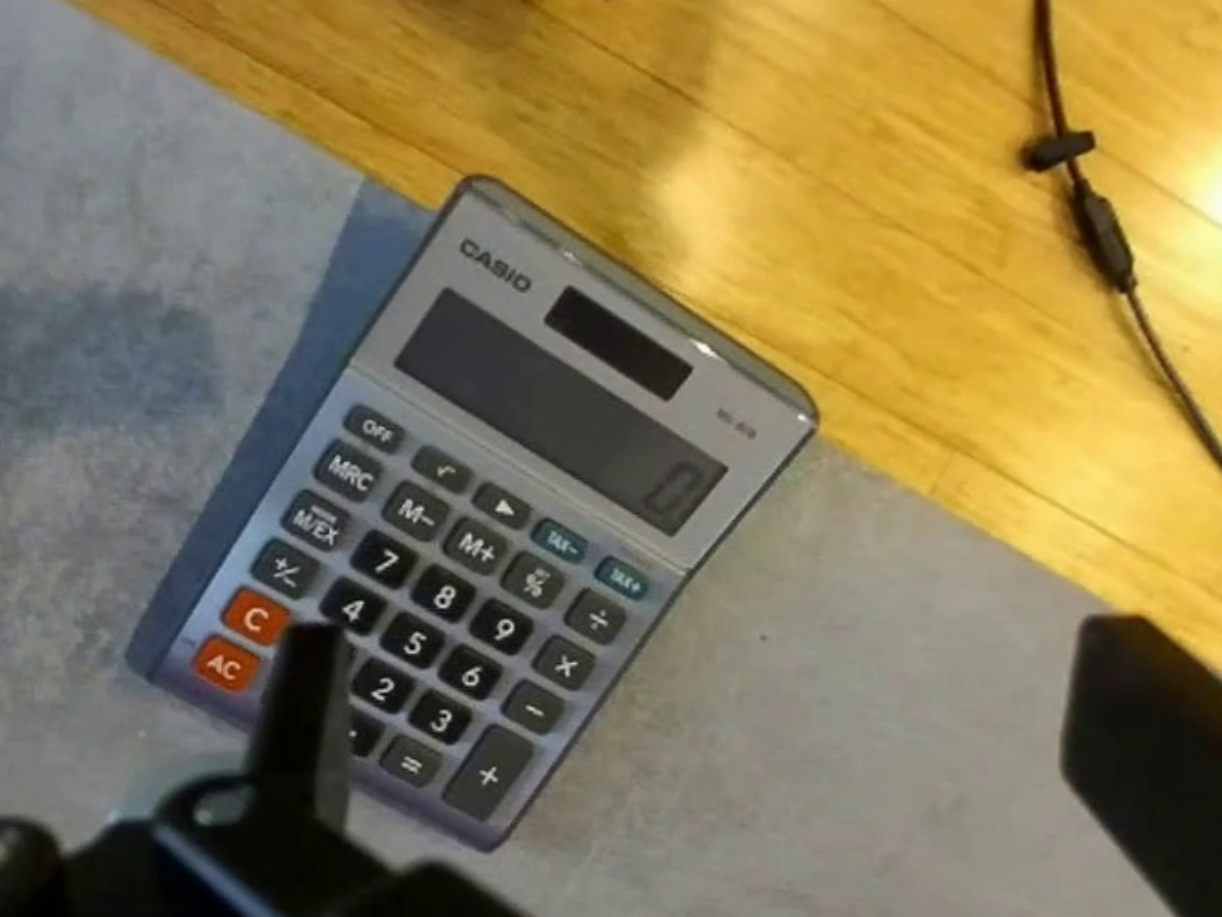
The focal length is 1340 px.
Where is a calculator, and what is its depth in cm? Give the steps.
Location: (536, 381)
Edges: (309, 419), (643, 642)
Apparent span = sqrt((643 - 309)^2 + (642 - 419)^2) = 402 px
Real span: about 10.1 cm
Depth = focal length * real span / apparent span = 1340 * 10.1 / 402 = 33.7 cm
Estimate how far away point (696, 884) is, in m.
0.379
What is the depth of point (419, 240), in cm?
32.3
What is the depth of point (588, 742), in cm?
36.2
